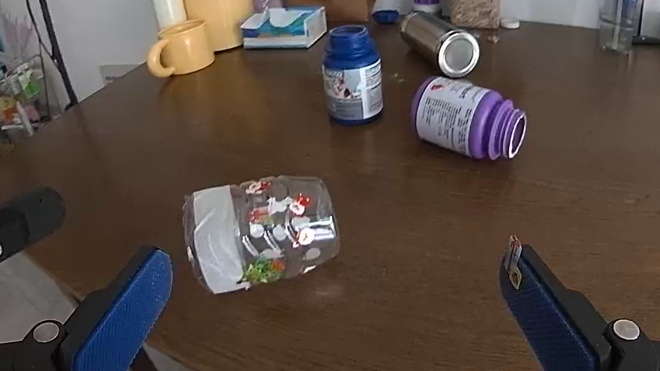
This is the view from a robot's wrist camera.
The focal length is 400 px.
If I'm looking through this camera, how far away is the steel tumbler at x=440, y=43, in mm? 495 millimetres from the camera.
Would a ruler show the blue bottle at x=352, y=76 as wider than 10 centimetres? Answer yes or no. No
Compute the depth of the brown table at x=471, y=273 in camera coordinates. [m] 0.242 metres from the camera.
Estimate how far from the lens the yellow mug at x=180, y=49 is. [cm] About 62.9 centimetres from the camera.
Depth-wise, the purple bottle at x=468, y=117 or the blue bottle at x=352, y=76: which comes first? It looks like the purple bottle is nearer.
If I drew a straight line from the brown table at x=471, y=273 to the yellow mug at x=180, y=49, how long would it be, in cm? About 57.7 centimetres apart.
